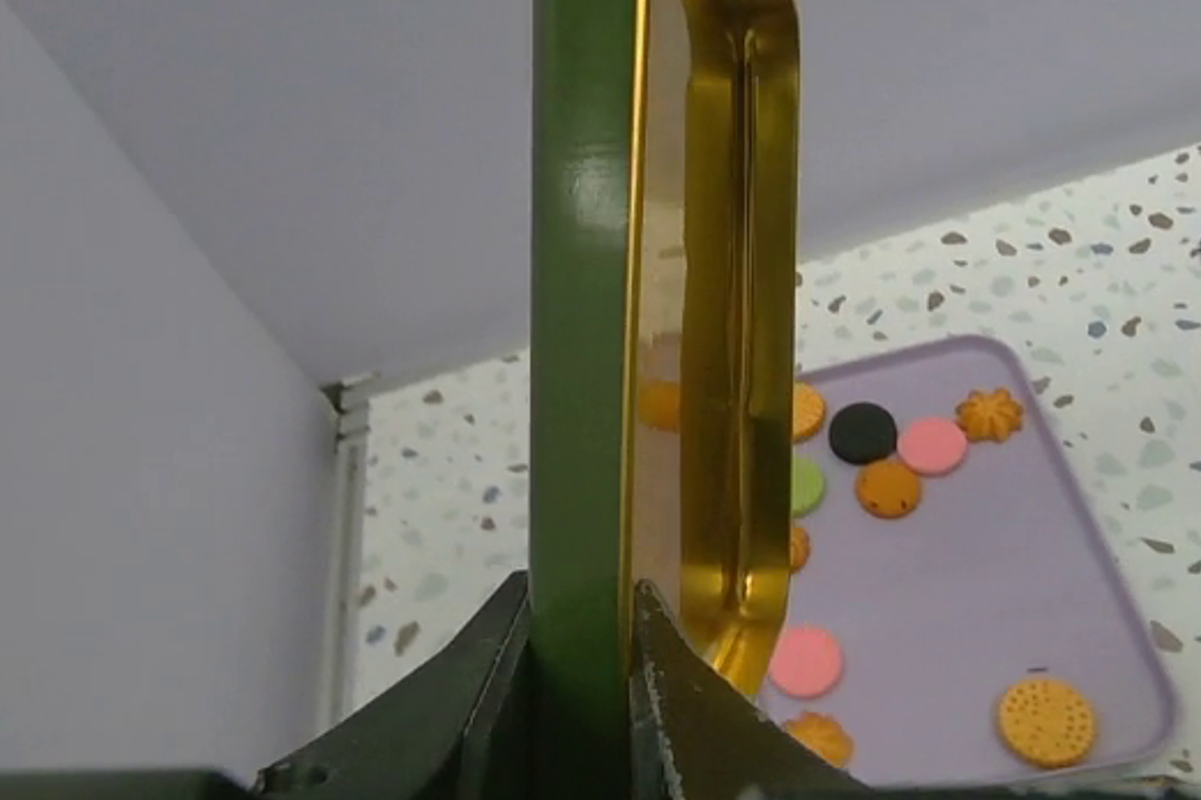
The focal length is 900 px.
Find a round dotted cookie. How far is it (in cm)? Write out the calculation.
Location: (1047, 722)
Opposite edges: (999, 723), (1096, 723)
Apparent size = 1096 - 999 = 97 px
True size ≈ 4.8 cm
Depth = focal length · true size / apparent size = 900 · 4.8 / 97 = 44.5 cm
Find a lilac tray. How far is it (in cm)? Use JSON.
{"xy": [960, 598], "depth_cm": 53.5}
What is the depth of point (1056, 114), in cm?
70.1
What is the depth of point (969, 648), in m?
0.516
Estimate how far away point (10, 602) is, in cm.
42.6
